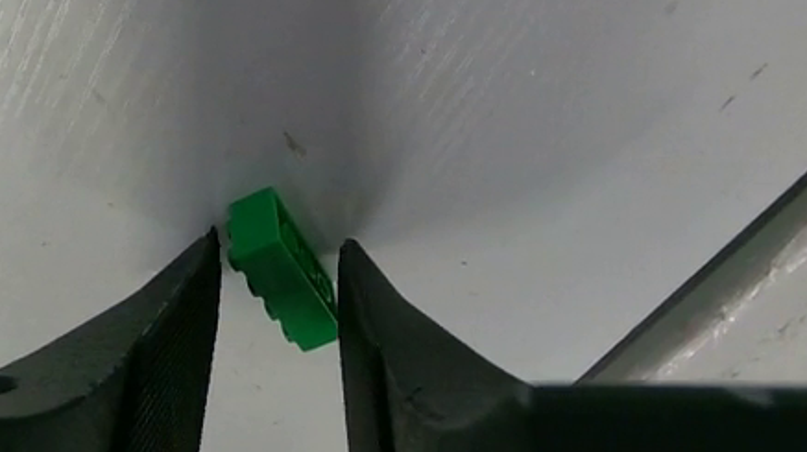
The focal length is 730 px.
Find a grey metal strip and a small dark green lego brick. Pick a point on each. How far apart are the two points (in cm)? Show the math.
Grey metal strip: pixel (759, 248), depth ≈ 17.2 cm
Small dark green lego brick: pixel (281, 268), depth ≈ 13.8 cm
Gap across the image ≈ 11.4 cm
Depth gap = 17.2 - 13.8 = 3.4 cm
Total distance = √(gap across the image² + depth gap²) = √(11.4² + 3.4²) = 11.9 cm
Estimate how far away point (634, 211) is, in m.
0.159
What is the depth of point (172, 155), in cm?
13.5
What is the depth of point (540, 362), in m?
0.189
